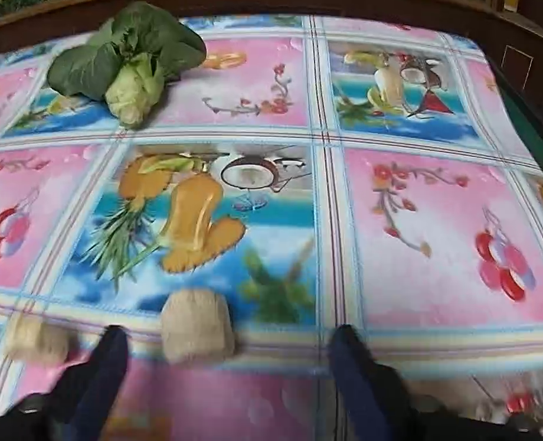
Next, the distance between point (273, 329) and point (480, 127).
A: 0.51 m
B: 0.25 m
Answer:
B: 0.25 m
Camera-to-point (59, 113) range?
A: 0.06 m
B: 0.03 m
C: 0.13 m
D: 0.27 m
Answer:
D: 0.27 m
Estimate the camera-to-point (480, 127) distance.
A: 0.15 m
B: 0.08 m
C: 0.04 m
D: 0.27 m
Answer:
D: 0.27 m
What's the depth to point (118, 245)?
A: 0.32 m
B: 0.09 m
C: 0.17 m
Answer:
C: 0.17 m
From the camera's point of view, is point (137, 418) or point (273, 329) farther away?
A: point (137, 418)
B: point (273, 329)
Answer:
B: point (273, 329)
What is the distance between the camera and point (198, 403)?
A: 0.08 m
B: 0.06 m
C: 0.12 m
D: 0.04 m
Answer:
C: 0.12 m
